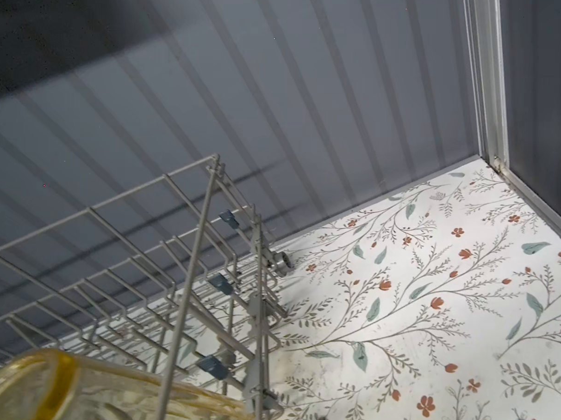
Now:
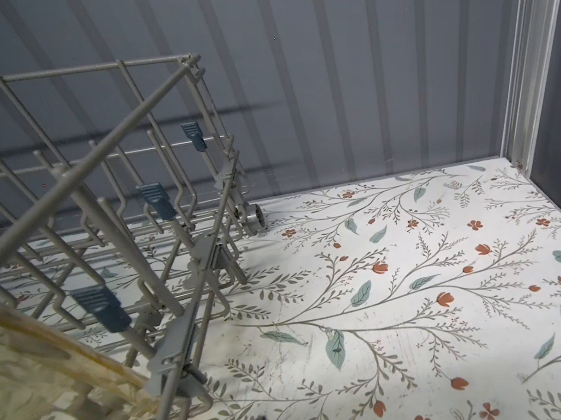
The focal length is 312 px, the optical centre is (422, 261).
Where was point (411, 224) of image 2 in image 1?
[405, 241]
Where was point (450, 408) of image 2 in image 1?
[445, 386]
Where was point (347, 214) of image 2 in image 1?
[353, 241]
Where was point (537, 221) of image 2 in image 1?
[509, 218]
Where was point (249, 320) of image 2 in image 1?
[295, 345]
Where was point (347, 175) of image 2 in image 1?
[349, 203]
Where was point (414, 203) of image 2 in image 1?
[406, 220]
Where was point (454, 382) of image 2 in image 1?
[447, 367]
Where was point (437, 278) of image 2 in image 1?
[430, 286]
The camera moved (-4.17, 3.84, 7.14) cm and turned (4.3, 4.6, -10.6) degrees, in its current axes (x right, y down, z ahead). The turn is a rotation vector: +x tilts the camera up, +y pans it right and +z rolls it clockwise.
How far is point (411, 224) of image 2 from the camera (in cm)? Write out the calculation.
In image 1: (405, 241)
Lens distortion: small
Without the rotation = (405, 241) rotated by (-4.3, -4.6, 10.6) degrees = (382, 259)
Disparity in y = 259 - 224 = 35 px
Pixels from centre = 259 - 261 = -2 px
Depth = (focal length * move down - pixels from centre * move ahead) / disparity = (312 * 3.84 - (-2) * 7.14) / 35 = (1198.08 - (-14.28)) / 35 = 1212.36 / 35 = 34.6 cm
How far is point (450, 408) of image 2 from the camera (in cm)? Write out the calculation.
In image 1: (445, 386)
Lens distortion: small, but non-square pixels can throw off triangulation
Estimated depth ≈ 20.4 cm
